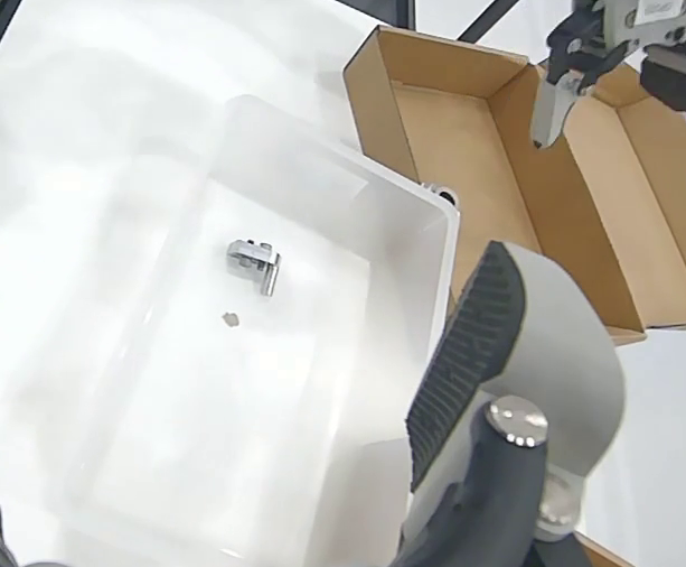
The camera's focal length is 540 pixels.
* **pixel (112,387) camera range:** 343 millimeters
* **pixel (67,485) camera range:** 315 millimeters
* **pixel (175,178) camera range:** 408 millimeters
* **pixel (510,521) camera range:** 74 millimeters
